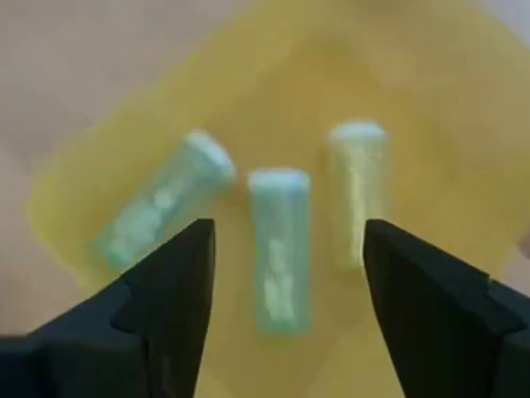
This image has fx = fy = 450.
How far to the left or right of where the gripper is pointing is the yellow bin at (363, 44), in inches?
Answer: right: 2.0 in
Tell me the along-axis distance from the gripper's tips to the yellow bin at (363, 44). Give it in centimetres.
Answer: 16.3 cm
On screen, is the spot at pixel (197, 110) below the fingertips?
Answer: no
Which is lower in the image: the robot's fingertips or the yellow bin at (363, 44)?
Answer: the robot's fingertips
